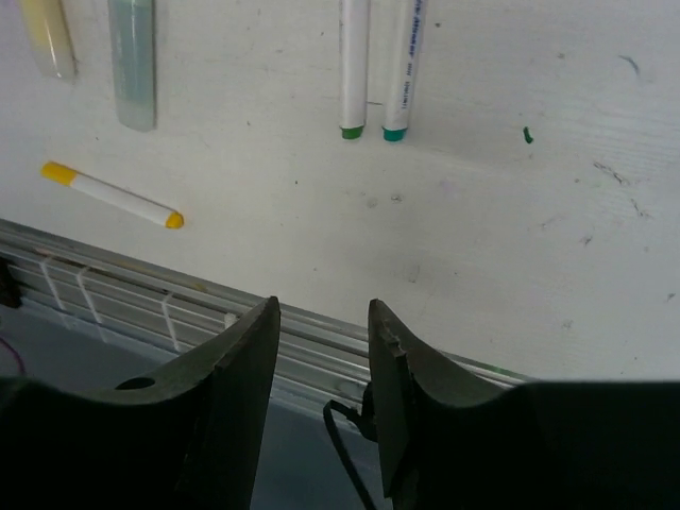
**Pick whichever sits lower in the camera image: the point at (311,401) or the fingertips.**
In the camera image, the point at (311,401) appears lower than the fingertips.

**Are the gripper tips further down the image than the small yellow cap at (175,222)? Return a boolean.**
True.

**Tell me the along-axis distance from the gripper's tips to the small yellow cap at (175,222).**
About 5.1 inches along the axis.

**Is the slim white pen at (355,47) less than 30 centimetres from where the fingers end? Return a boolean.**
true

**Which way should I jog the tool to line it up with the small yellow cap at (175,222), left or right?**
The answer is left.

